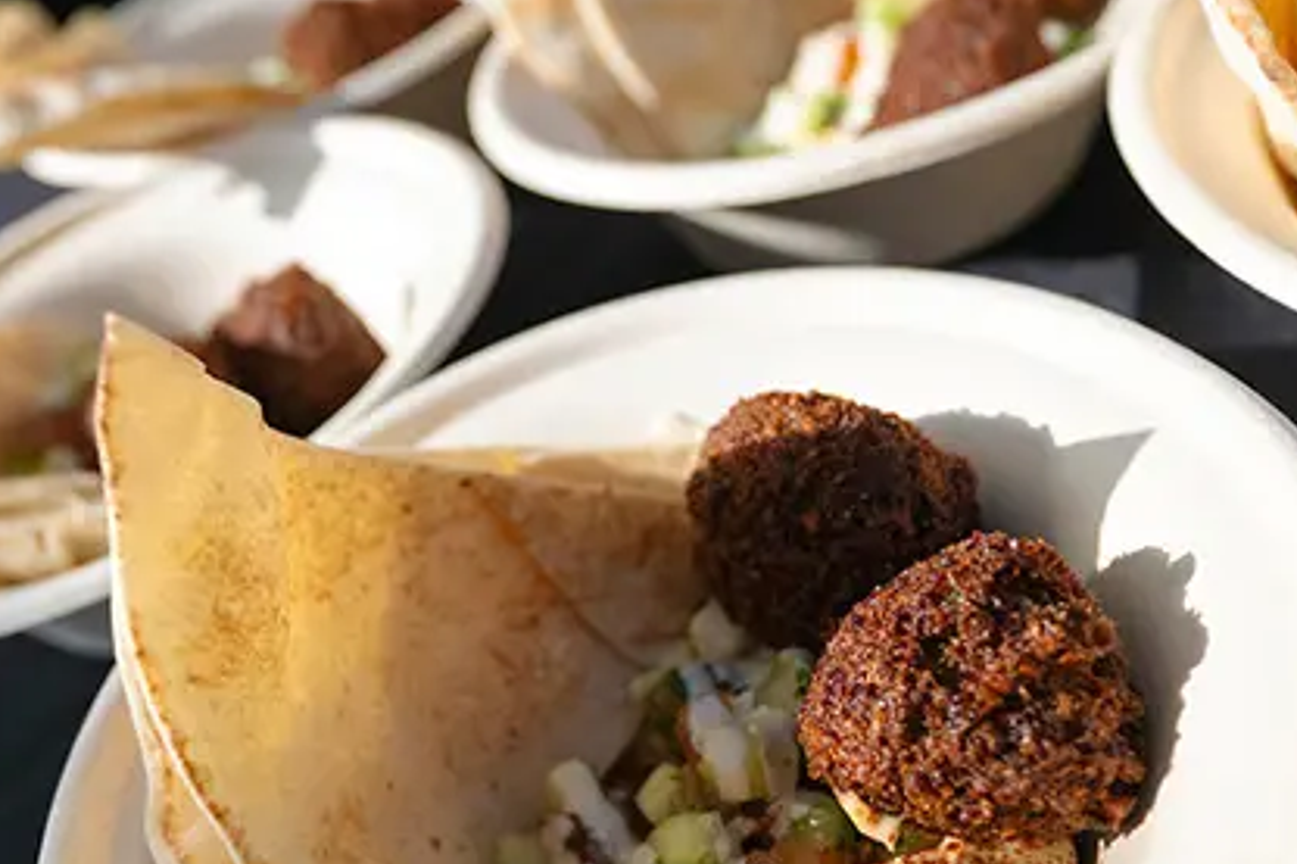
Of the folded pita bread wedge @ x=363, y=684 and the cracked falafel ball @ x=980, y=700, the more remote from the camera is the folded pita bread wedge.
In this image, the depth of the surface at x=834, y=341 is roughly 26 centimeters.
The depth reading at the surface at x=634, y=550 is 27 centimeters.
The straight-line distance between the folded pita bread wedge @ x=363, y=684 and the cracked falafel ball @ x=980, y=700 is 9 centimeters.
